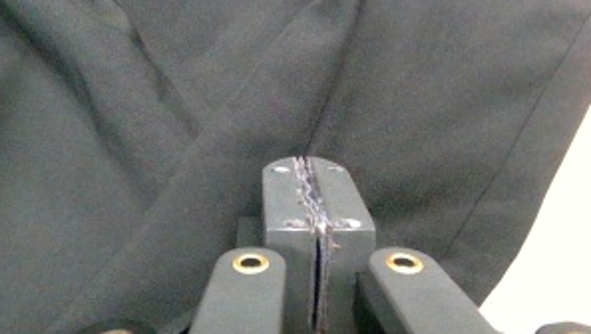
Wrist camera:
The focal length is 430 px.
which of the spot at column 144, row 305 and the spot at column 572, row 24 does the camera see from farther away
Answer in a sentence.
Of the spot at column 144, row 305 and the spot at column 572, row 24, the one with the larger depth is the spot at column 572, row 24.
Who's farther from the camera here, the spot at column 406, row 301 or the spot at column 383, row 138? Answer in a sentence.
Of the spot at column 406, row 301 and the spot at column 383, row 138, the one farther from the camera is the spot at column 383, row 138.
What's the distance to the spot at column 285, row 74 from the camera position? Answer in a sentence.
Measured from the camera, the spot at column 285, row 74 is 149 mm away.
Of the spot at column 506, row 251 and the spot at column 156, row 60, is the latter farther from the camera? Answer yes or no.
yes
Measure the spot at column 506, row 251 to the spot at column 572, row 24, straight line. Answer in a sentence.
The vector from the spot at column 506, row 251 to the spot at column 572, row 24 has a length of 95 mm.
